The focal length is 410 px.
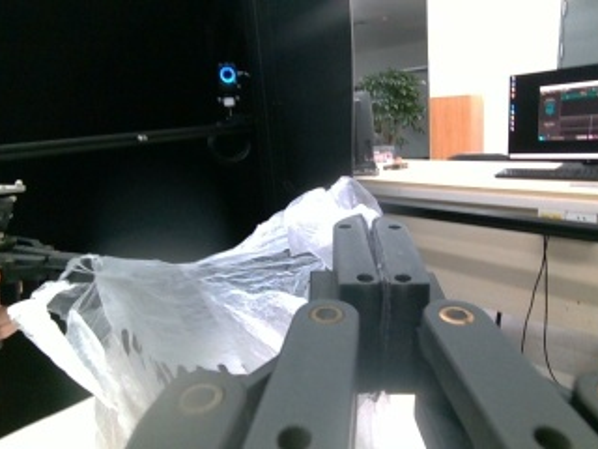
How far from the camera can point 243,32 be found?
1.49m

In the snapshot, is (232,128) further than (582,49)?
No

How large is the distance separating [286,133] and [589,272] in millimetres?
1169

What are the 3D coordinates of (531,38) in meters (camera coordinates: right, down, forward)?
(2.342, -1.874, 3.892)

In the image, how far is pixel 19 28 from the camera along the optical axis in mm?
1199

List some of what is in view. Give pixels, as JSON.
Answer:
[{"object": "bag", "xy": [206, 300]}]

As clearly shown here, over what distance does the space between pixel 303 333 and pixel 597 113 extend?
1.81m

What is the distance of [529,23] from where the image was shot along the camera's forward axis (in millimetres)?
3884

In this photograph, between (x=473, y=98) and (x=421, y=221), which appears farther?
(x=473, y=98)

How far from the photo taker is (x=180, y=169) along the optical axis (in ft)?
4.97

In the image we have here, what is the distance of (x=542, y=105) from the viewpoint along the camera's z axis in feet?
5.08

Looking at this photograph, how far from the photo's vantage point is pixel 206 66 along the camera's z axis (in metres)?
1.59

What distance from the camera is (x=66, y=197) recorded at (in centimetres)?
128.4

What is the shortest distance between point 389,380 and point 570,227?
3.495 feet

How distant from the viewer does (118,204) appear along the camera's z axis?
54.54 inches

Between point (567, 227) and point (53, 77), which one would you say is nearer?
point (567, 227)

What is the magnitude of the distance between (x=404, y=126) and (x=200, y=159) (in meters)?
4.09

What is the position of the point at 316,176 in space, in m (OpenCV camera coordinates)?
(0.072, -0.184, 1.569)
